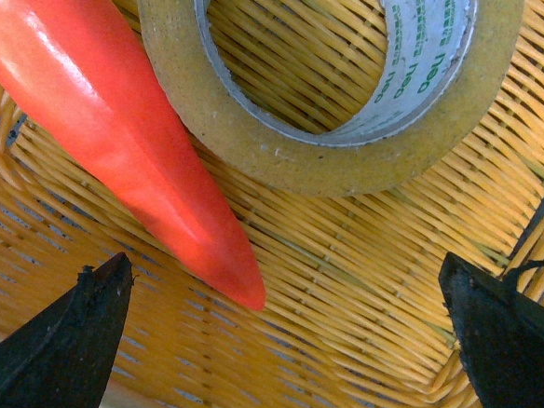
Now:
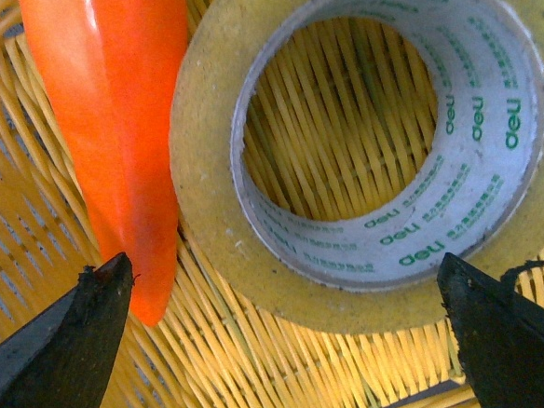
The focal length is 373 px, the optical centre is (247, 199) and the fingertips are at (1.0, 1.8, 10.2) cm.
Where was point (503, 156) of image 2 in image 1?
out of view
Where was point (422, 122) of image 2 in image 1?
out of view
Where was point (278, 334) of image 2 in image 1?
[370, 248]
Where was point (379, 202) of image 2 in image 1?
[374, 80]
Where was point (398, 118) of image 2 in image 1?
[341, 6]
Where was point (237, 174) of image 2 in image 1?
[238, 96]
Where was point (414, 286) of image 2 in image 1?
[442, 96]
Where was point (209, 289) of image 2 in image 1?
[289, 248]
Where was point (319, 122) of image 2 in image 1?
[282, 51]
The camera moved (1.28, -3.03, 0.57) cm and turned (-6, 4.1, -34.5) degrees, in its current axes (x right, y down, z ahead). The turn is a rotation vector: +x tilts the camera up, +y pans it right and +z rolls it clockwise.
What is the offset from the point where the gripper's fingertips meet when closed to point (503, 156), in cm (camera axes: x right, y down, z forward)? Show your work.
Match in image 1: out of view, so can't triangulate
Depth ≈ 10.6 cm
Right of the camera = (x - centre x) · depth / focal length = (503 - 247) · 10.6 / 373 = 7.3 cm
Down from the camera = (y - centre y) · depth / focal length = (156 - 199) · 10.6 / 373 = -1.2 cm
Offset = (right, down, depth) - fingertips = (7.3, -1.2, 10.6) - (1.0, 1.8, 10.2) = (6.3, -3.0, 0.4) cm
Between the fingers? no
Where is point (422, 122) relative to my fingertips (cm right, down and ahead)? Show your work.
Match in image 1: out of view, so can't triangulate
Depth ≈ 14.0 cm
Right of the camera = (x - centre x) · depth / focal length = (422 - 247) · 14.0 / 373 = 6.6 cm
Down from the camera = (y - centre y) · depth / focal length = (122 - 199) · 14.0 / 373 = -2.9 cm
Offset = (right, down, depth) - fingertips = (6.6, -2.9, 14.0) - (1.0, 1.8, 10.2) = (5.6, -4.7, 3.8) cm
Between the fingers? no
